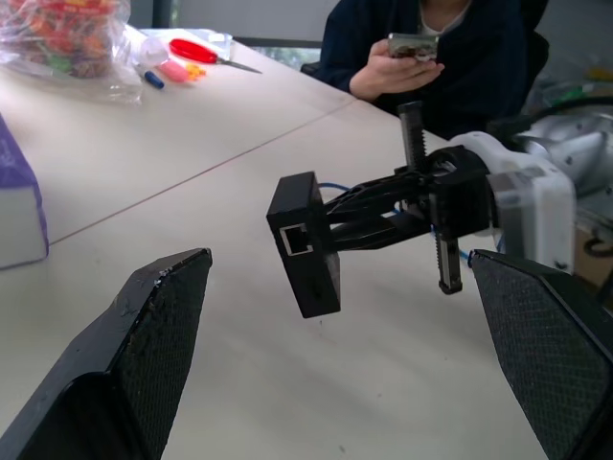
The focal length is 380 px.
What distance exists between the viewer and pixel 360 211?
7.68 inches

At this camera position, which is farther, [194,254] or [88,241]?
[88,241]

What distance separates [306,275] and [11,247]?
0.561 ft

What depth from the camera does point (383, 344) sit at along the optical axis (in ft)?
0.833

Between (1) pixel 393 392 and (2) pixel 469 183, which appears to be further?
(1) pixel 393 392

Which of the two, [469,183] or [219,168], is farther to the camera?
[219,168]

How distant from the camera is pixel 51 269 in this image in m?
0.226

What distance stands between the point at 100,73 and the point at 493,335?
0.468 meters

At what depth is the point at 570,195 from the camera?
152mm

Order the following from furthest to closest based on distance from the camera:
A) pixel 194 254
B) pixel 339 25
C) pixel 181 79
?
pixel 339 25 → pixel 181 79 → pixel 194 254

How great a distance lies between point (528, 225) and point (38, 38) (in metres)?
0.448

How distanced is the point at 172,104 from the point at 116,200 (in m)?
0.204

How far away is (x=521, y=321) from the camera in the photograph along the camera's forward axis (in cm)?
7.8

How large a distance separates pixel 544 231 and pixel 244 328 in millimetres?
165

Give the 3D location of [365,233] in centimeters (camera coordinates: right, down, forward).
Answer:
(3.0, 0.0, 19.3)

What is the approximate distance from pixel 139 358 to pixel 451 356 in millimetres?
247

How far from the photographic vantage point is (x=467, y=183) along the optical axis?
0.557ft

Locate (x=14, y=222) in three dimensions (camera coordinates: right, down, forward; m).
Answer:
(-0.160, -0.006, 0.204)

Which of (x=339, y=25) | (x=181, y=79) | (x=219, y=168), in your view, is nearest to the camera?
(x=219, y=168)

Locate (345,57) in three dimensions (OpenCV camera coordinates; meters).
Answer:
(0.082, -0.374, 0.798)

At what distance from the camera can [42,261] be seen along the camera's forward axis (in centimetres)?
22.8

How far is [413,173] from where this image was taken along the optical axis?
199mm

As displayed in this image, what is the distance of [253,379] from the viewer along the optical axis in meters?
0.204
